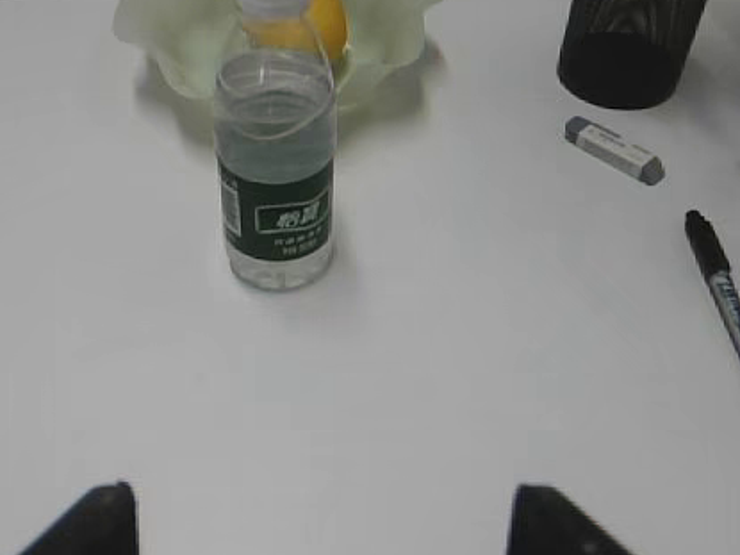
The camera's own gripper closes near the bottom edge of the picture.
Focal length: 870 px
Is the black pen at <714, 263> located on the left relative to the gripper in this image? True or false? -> false
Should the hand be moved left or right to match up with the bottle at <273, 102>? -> left
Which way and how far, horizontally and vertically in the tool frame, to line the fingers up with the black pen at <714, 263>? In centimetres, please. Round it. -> right by 21 / down by 7
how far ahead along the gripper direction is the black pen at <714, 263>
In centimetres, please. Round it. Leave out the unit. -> 34
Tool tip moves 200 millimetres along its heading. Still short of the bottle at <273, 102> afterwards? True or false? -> true
